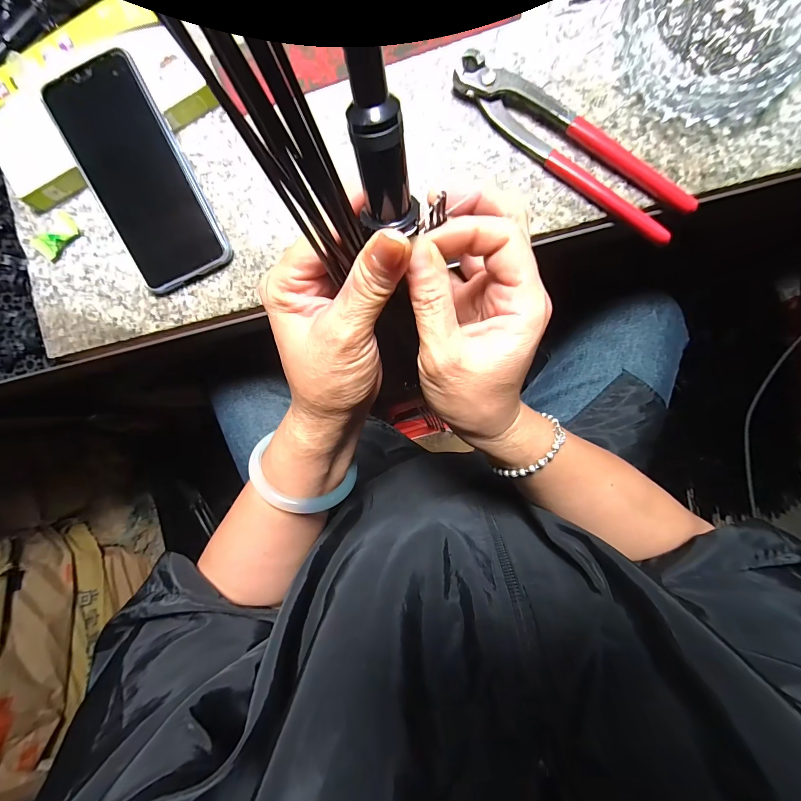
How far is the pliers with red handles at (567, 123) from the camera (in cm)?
26.0
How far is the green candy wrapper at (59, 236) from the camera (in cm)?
28.4
